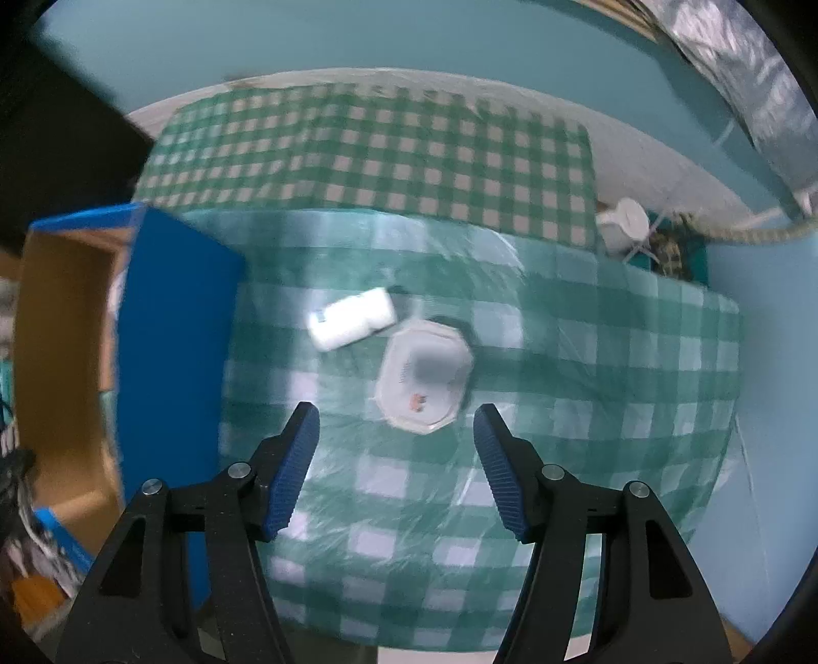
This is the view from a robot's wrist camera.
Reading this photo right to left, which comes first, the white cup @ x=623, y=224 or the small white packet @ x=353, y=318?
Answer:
the white cup
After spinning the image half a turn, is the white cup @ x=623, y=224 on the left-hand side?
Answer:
yes
